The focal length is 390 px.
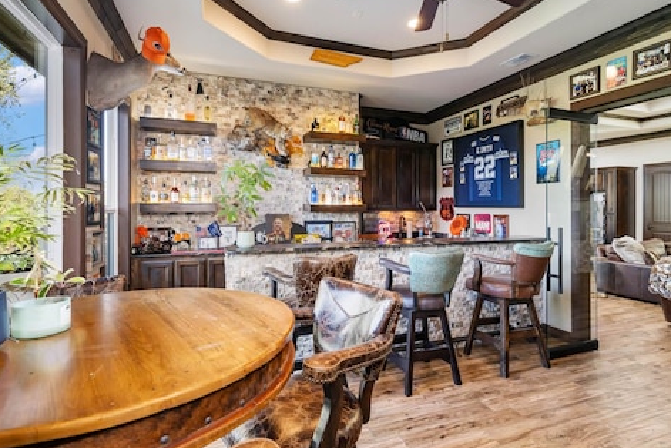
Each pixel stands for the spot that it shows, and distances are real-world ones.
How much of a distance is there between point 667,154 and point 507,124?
490 centimetres

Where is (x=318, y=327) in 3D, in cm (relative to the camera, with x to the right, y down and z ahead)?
(-7, 48, 190)

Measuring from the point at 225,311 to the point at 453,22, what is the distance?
12.0 ft

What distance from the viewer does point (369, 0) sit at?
11.0ft

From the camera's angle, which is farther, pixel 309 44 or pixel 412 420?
pixel 309 44

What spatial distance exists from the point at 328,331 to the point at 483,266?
2.43 metres

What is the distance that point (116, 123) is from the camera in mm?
4201

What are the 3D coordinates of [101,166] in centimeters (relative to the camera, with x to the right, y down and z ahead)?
(-196, -50, 340)

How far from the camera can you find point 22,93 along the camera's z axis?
7.28 feet

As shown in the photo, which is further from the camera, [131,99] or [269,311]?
[131,99]

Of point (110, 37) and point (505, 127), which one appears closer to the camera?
point (110, 37)

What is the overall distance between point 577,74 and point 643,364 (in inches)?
109

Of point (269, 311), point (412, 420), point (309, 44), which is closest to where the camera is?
point (269, 311)

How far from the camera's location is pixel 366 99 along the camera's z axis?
5.78 metres

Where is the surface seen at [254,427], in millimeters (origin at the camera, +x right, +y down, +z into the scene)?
(-276, 701, 1434)

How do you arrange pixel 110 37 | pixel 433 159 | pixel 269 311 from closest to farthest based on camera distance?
pixel 269 311
pixel 110 37
pixel 433 159

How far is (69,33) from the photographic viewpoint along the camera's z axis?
2431 millimetres

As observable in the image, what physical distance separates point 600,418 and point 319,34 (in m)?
4.16

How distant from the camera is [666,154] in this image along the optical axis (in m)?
7.13

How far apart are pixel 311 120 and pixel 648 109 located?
5.52 metres

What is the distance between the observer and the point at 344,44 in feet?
14.4

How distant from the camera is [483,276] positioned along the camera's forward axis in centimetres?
348

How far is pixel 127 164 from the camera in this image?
430 cm
